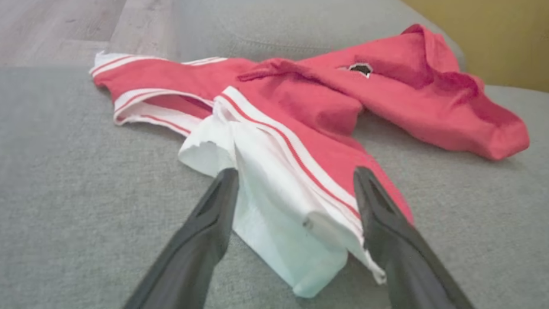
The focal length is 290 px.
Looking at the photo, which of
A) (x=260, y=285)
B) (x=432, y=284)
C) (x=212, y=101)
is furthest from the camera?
(x=212, y=101)

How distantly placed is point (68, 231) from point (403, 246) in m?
0.141

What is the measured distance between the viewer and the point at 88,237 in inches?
5.26

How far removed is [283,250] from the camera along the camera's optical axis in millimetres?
133

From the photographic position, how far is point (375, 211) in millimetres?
82

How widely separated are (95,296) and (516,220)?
0.244 meters

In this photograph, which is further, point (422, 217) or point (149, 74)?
point (149, 74)

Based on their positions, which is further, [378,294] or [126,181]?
[126,181]

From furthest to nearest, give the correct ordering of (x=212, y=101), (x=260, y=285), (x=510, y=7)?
1. (x=510, y=7)
2. (x=212, y=101)
3. (x=260, y=285)

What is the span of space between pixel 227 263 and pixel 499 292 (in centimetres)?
14.4

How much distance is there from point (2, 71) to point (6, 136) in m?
0.098

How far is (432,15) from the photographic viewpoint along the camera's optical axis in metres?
0.722

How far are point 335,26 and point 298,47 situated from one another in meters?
0.092

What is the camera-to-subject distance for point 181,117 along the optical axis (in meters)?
0.197

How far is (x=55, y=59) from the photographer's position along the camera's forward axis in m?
0.840

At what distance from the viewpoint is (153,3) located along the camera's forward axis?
1.254 m

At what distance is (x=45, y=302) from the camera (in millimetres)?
112

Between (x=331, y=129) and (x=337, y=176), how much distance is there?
42mm

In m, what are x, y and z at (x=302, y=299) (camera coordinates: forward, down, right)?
(0.127, 0.064, 0.013)

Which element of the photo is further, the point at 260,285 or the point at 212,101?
the point at 212,101

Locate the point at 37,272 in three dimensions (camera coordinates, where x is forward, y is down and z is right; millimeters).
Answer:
(120, 48, -97)

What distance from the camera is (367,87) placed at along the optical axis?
224 millimetres

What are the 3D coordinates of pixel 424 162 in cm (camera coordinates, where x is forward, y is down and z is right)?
(20.9, 0.6, 11.2)
